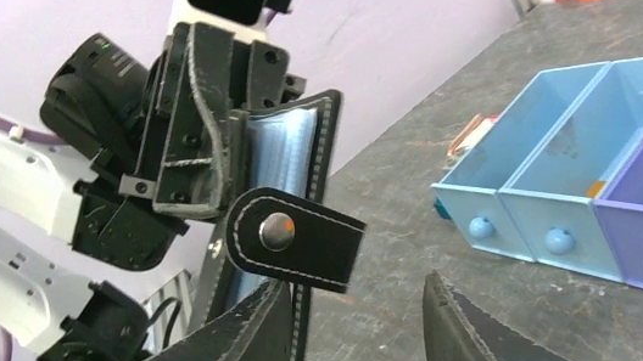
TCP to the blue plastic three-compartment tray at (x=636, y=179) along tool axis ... 15.2 centimeters.
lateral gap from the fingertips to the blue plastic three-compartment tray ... Right: 17.7 centimeters.
